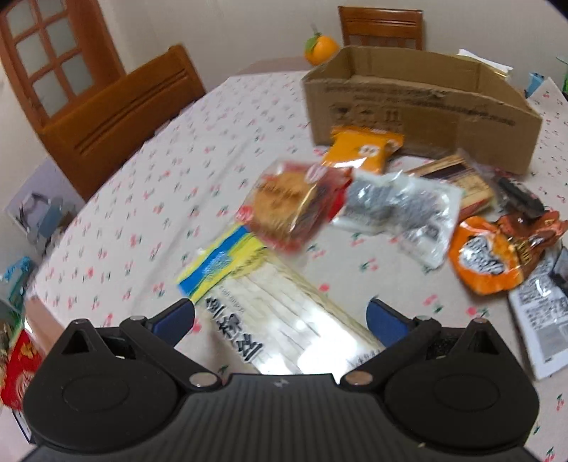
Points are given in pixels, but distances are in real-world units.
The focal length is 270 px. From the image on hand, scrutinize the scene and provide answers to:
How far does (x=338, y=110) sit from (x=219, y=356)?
0.777 feet

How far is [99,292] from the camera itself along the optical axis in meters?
0.204

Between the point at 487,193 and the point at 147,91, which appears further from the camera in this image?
the point at 147,91

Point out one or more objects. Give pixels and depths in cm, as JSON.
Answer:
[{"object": "long pale noodle packet", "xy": [280, 313], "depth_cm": 15.3}, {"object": "orange fruit", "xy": [320, 48], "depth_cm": 44.8}, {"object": "orange packet", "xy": [362, 148], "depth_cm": 21.7}, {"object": "silver packet", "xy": [401, 206], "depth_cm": 16.9}, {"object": "red biscuit packet", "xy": [288, 203], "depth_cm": 19.2}]

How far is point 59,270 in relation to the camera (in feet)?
0.774

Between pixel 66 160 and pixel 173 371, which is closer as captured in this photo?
pixel 173 371

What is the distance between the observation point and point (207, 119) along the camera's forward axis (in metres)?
0.398

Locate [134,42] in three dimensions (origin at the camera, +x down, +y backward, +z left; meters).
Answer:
(-1.378, -1.255, 1.028)

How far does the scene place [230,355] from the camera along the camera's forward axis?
15.3 cm

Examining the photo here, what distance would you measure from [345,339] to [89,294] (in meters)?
0.233

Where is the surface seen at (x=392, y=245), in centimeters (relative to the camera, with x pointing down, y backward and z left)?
(0.5, -18.2, -8.2)

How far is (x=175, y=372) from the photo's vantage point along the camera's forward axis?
0.061 metres

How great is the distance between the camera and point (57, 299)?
0.681 ft

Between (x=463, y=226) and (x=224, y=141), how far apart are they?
0.957ft

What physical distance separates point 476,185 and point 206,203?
249 millimetres

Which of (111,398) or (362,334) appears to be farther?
(362,334)

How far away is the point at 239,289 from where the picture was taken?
0.559ft

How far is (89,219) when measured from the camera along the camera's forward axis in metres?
0.286
